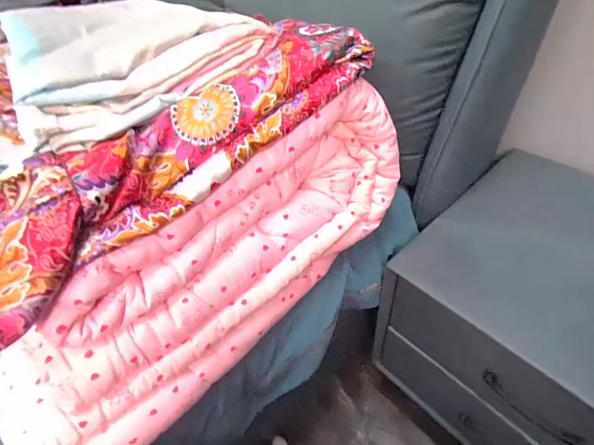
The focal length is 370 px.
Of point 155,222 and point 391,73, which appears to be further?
point 391,73

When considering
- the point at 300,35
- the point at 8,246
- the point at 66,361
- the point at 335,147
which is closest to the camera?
the point at 8,246

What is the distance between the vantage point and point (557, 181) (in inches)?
23.44

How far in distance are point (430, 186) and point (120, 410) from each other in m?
0.513

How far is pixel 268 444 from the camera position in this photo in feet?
2.379

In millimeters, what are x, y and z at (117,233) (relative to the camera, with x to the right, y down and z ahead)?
(-160, 10, 327)

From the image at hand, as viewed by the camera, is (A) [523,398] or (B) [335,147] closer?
(B) [335,147]

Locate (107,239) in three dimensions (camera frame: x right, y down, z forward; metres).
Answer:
(-0.165, 0.015, 0.320)

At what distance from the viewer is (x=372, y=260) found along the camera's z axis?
58.0 centimetres

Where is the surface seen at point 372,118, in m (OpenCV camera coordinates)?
(0.094, -0.129, 0.456)

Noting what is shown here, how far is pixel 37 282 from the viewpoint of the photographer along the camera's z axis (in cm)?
28.3

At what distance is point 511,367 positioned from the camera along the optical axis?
54.6 centimetres

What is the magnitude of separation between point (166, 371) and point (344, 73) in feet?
1.242

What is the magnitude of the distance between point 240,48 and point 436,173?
0.353 meters

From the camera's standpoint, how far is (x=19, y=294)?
279 millimetres

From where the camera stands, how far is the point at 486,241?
0.574m

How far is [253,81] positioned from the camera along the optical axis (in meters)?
0.376

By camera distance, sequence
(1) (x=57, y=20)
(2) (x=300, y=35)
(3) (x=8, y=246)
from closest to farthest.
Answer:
(3) (x=8, y=246) < (2) (x=300, y=35) < (1) (x=57, y=20)

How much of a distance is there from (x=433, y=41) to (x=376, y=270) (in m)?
0.341

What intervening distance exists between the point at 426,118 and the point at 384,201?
0.497 feet

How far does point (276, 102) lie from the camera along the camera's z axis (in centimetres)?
38.4

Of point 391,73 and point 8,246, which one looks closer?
point 8,246

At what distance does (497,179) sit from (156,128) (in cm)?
54.4
